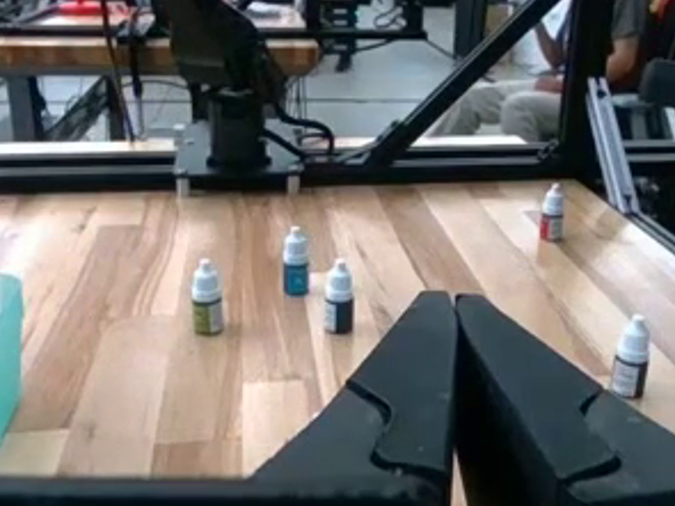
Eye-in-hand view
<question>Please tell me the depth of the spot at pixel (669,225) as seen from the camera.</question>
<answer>844 mm</answer>
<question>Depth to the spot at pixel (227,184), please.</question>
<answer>753 mm</answer>
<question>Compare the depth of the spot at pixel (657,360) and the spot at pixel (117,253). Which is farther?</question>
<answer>The spot at pixel (117,253)</answer>
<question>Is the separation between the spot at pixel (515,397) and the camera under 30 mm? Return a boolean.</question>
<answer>False</answer>
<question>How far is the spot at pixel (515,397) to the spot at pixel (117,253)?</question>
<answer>580 mm</answer>
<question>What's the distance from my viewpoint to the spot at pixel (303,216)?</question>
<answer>691 mm</answer>
